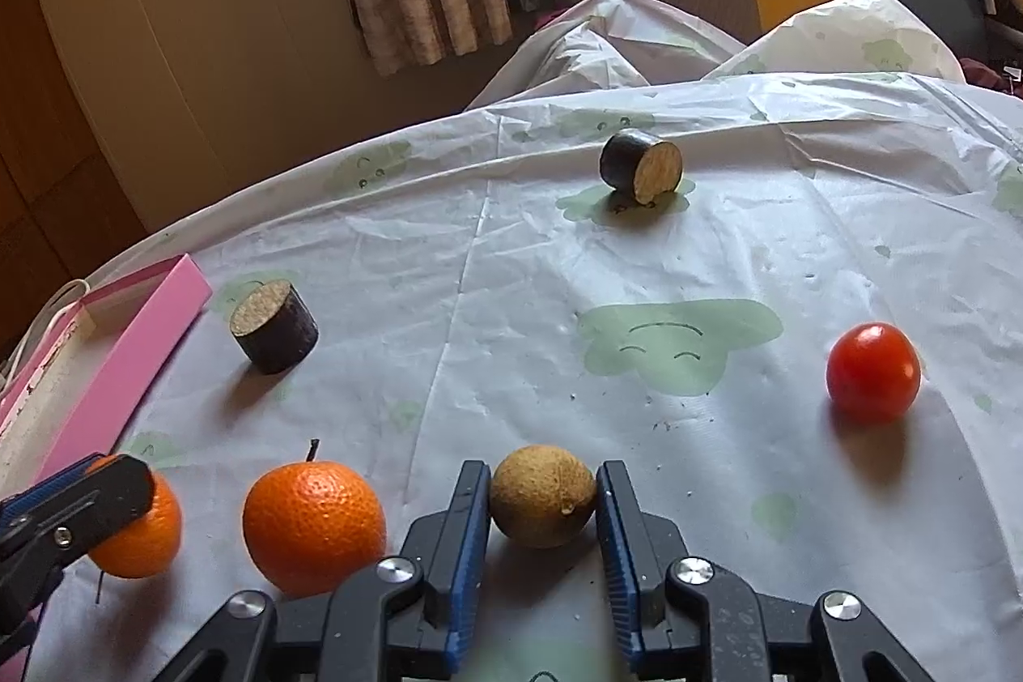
Tearing strips off a print of this image starting at its top, which of the small tan fruit near (x=542, y=490) or the red tomato near (x=875, y=373) is torn away first? The red tomato.
Is it false or true that the small tan fruit near (x=542, y=490) lies on the side of the red tomato near (x=875, y=373) opposite the right? True.
Someone directly behind the camera, looking where it looks, wants to face the red tomato near (x=875, y=373). Should they turn left or right? Right.
